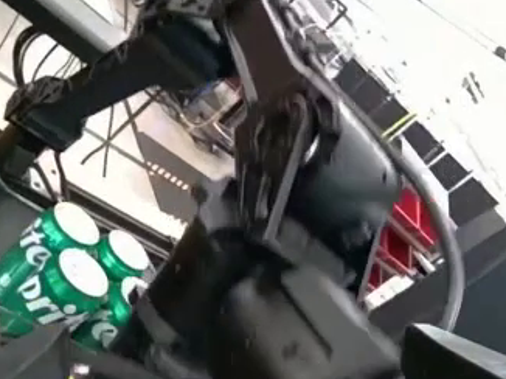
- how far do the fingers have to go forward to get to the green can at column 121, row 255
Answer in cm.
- Approx. 39.8 centimeters.
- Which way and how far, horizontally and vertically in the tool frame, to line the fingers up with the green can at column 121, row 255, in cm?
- Shift 8.3 centimeters to the left and 12.6 centimeters down.
